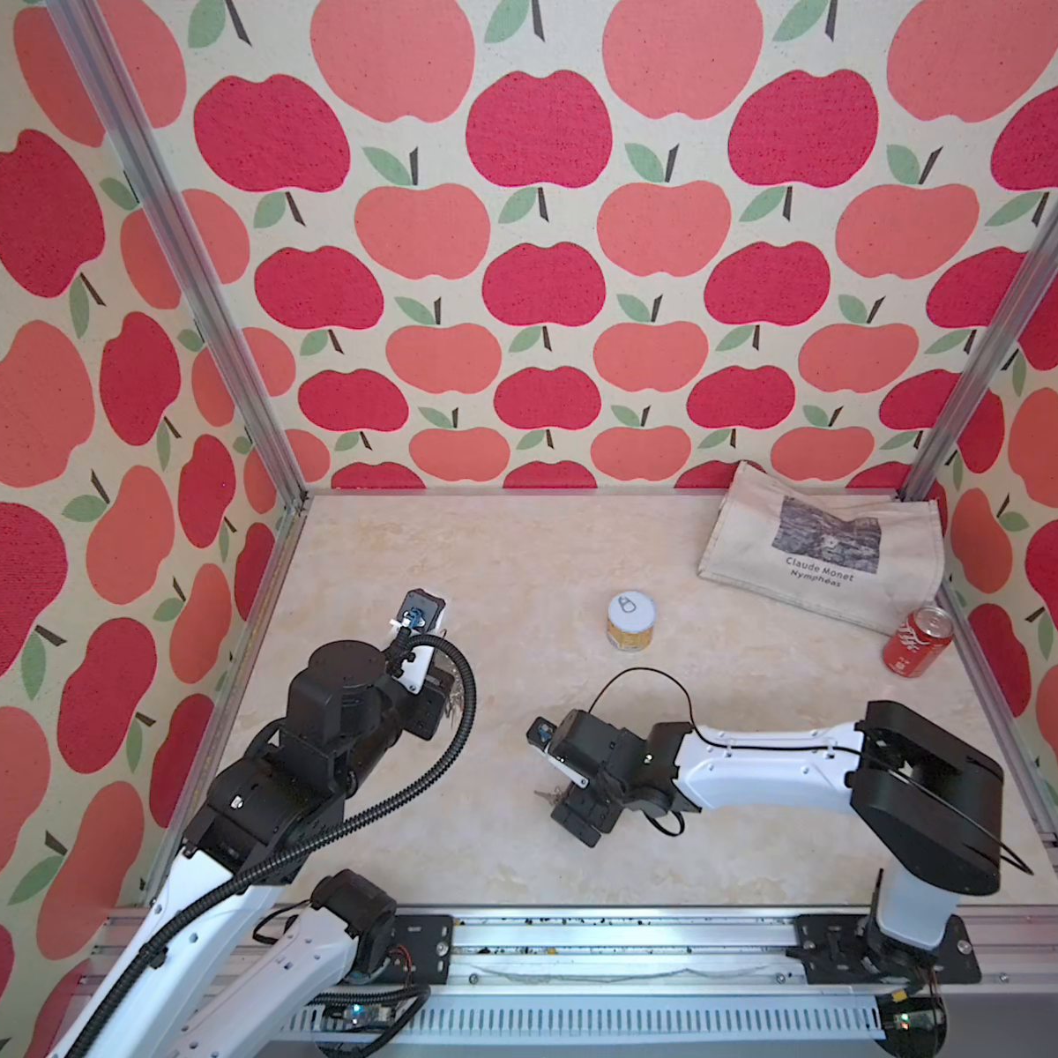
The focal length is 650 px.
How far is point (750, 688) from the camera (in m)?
0.977
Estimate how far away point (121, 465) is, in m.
0.812
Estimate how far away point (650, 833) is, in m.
0.841
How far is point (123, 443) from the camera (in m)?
0.808
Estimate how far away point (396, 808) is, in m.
0.462
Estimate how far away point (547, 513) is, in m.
1.213
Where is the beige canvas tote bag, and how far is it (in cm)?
(758, 537), 106.0 cm
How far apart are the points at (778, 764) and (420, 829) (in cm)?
52.0
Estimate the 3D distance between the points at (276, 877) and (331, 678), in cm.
14.4
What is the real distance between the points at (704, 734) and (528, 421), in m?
0.722
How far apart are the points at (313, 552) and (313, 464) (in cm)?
19.0
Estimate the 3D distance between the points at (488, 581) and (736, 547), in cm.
42.3
